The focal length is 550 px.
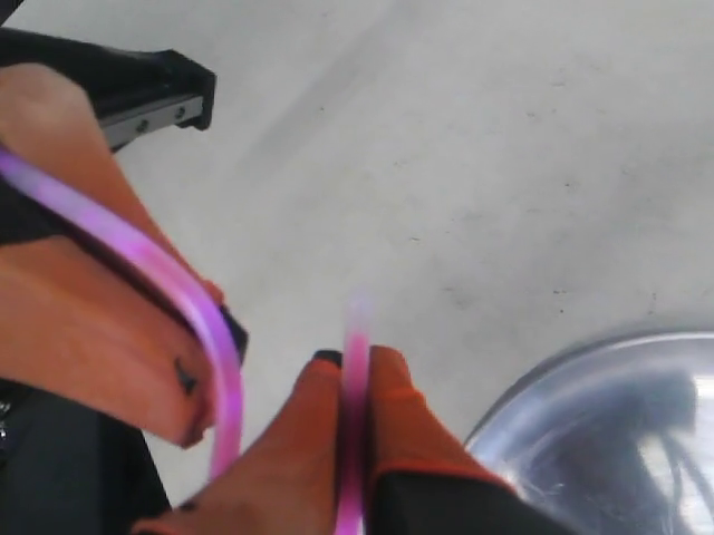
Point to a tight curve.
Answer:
(180, 280)

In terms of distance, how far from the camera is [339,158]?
0.388 m

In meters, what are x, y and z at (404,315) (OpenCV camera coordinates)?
(0.030, 0.044, 0.328)

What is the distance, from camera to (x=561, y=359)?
0.280m

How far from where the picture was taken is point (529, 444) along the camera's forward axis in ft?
0.890

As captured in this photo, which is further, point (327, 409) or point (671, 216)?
point (671, 216)

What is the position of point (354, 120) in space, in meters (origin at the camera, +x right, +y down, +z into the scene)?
(-0.001, -0.086, 0.392)

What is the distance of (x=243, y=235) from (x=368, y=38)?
17.3cm

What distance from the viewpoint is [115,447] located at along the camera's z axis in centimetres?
40.0

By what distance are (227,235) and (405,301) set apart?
0.157m

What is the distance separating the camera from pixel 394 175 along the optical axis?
36.2cm

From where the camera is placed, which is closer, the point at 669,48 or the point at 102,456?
the point at 669,48

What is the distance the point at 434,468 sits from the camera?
0.073 metres

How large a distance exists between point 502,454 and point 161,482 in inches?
9.24

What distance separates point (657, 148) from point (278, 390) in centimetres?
26.0

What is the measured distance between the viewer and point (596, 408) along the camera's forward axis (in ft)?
0.867

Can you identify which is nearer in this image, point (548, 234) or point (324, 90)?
point (548, 234)

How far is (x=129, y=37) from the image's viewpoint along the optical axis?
0.557 meters
